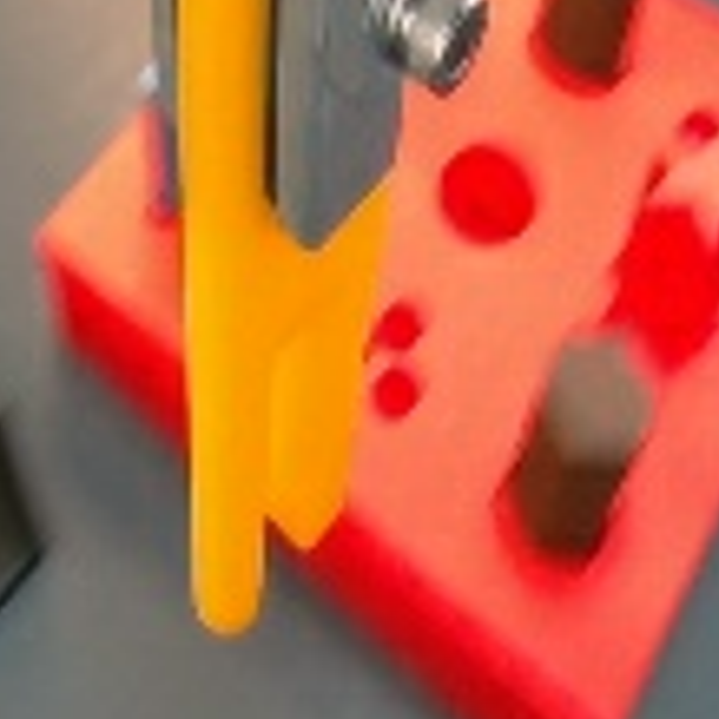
Less than 200 mm between the lens and pixel 412,108?
Options: No | Yes
Answer: No
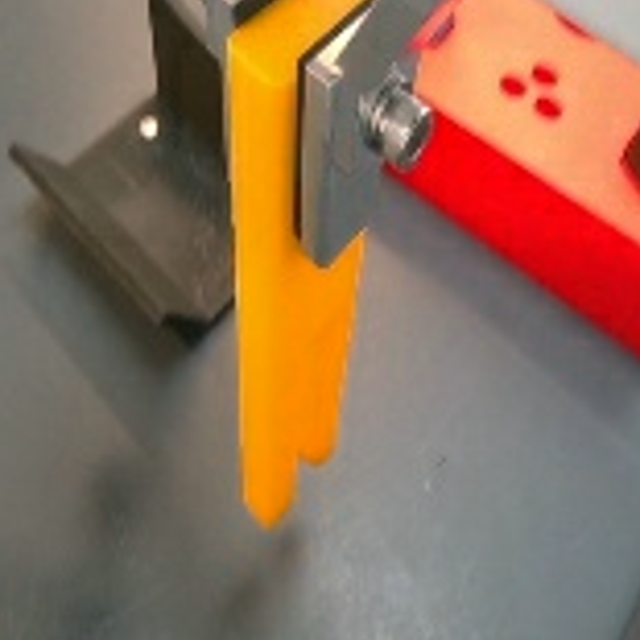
Less than 600 mm between the lens and pixel 125,468?
Options: No | Yes
Answer: Yes
